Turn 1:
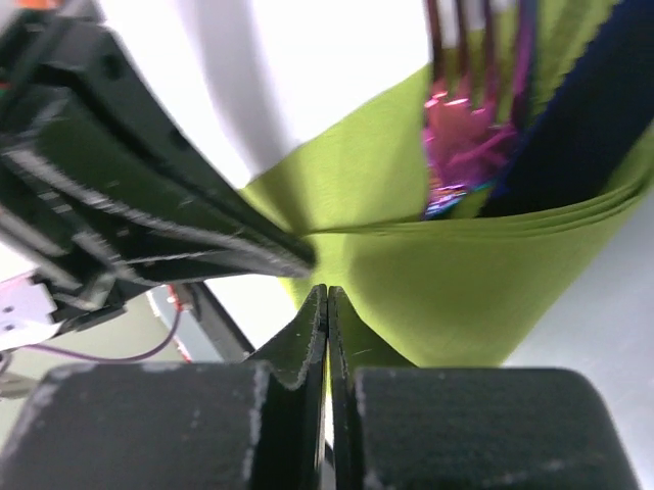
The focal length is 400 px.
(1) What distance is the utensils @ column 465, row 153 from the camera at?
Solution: approximately 9.7 cm
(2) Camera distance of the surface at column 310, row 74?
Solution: approximately 13.7 cm
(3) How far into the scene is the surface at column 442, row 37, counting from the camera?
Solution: approximately 9.1 cm
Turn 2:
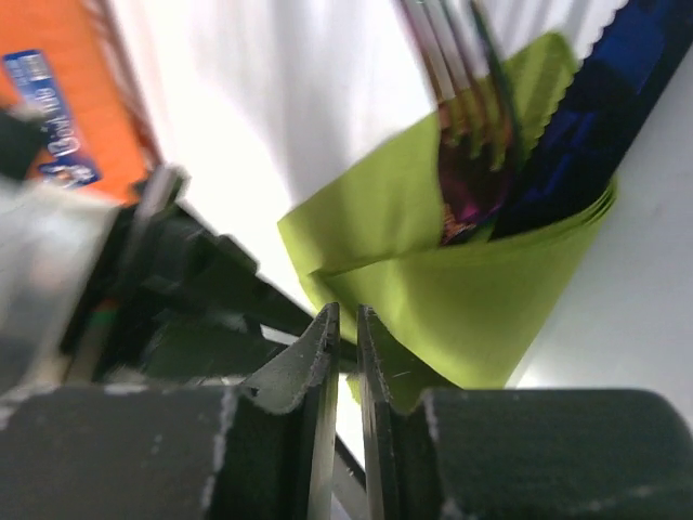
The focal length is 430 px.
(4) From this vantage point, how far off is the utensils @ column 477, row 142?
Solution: approximately 10.8 cm
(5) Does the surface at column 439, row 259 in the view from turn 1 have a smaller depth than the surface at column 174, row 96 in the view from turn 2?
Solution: yep
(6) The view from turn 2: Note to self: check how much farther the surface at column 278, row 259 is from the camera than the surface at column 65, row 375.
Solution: approximately 17.8 cm
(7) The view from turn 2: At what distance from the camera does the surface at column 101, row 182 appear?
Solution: approximately 41.5 cm
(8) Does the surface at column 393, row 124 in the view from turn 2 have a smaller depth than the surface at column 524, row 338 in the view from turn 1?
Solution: nope
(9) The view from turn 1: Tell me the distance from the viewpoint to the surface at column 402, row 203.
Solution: approximately 12.6 cm
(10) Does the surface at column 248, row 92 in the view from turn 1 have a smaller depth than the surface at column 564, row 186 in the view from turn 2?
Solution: nope
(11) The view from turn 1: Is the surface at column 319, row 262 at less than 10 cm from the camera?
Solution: nope
